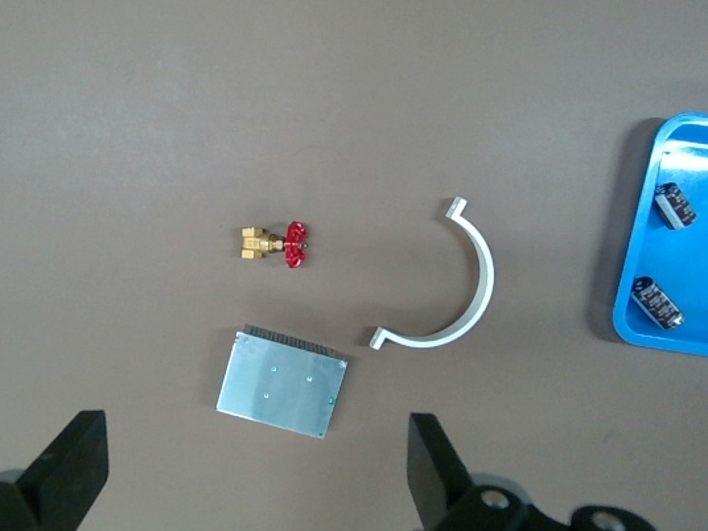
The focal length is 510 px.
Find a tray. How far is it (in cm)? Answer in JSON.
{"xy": [684, 266], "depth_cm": 59.7}
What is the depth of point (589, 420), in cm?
62.4
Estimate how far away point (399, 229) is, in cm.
59.8
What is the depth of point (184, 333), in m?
0.62
